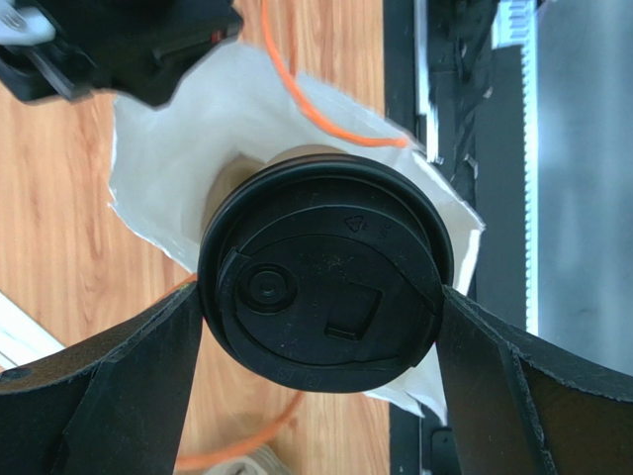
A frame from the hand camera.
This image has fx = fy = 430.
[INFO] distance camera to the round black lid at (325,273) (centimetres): 13.2
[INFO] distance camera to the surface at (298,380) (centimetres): 13.9
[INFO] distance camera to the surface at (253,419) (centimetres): 51.9
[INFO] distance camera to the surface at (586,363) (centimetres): 8.1
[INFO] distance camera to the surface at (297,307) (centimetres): 13.4
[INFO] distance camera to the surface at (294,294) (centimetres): 13.4
